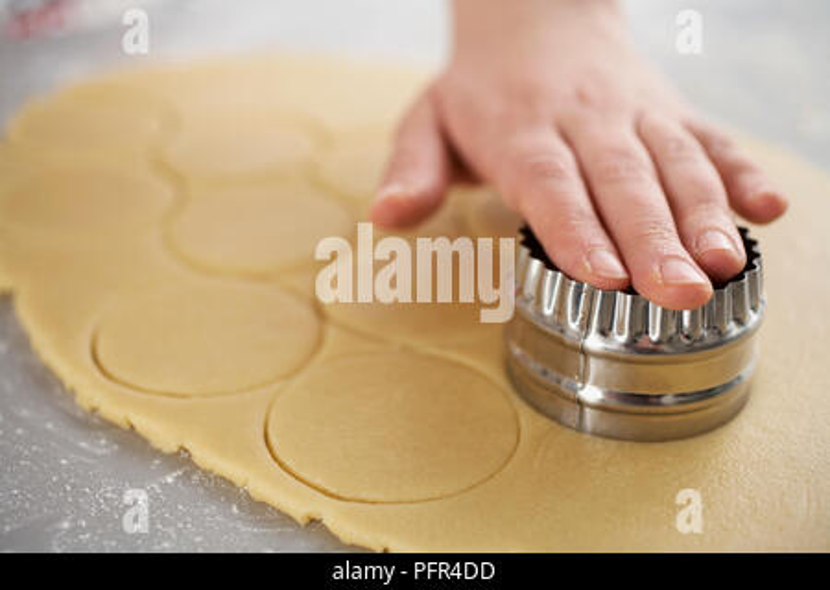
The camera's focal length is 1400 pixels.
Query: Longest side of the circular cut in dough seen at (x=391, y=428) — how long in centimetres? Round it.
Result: roughly 8 centimetres
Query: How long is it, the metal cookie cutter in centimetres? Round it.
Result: roughly 7 centimetres
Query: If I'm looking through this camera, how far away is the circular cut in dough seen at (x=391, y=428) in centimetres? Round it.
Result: roughly 43 centimetres
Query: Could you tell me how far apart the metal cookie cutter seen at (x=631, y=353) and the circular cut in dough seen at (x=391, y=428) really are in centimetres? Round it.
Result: roughly 8 centimetres
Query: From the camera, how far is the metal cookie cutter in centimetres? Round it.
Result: roughly 40 centimetres
